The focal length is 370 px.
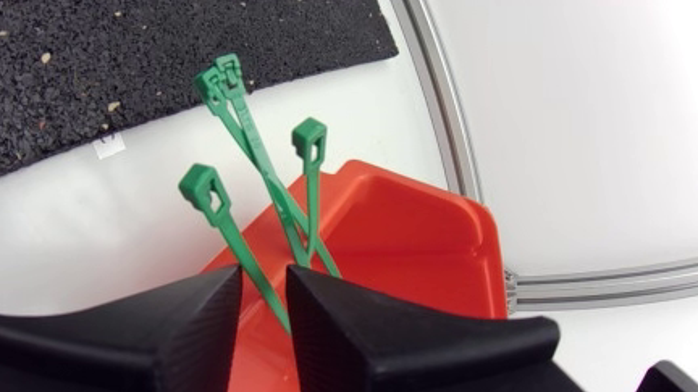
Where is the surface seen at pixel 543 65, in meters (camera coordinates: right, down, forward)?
(0.261, -0.160, 0.408)

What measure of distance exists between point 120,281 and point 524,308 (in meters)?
0.538

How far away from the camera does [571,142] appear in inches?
16.82

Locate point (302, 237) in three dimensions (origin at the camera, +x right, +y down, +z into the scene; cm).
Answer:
(-1.7, 1.5, 13.4)

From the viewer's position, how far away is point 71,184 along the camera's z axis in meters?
0.122

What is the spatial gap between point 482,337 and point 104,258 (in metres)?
0.151

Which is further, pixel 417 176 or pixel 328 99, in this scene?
pixel 417 176

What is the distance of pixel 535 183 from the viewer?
1.560 ft

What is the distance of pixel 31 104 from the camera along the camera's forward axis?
3.87 inches

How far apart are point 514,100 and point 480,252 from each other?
0.351 meters

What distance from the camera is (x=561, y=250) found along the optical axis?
485 millimetres

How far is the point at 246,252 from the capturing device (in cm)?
10.3

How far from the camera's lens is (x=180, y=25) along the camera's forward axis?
0.159 metres

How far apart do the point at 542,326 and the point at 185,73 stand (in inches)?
6.96

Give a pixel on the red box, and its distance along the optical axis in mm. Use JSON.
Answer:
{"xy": [398, 258], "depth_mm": 197}

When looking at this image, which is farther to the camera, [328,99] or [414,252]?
[328,99]

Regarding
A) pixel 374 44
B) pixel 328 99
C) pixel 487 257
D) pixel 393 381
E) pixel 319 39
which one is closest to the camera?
pixel 393 381

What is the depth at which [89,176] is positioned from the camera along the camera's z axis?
0.129 meters
